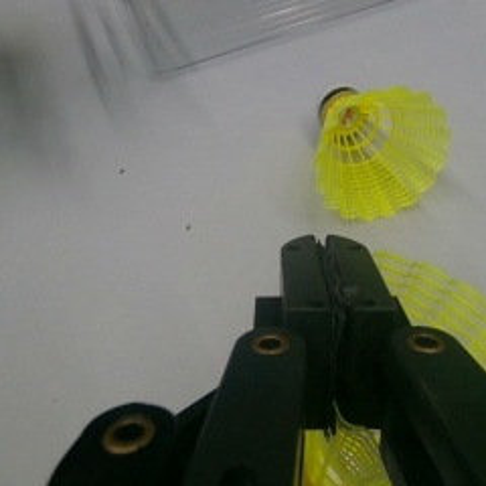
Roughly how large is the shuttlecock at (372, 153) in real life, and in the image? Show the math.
Actual span ~ 6.1 cm
Edges: (316, 153), (446, 153)
Span in the image = 446 - 316 = 130 px
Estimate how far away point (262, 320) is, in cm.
8.9
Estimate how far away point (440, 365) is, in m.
0.07
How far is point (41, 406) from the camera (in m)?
0.18
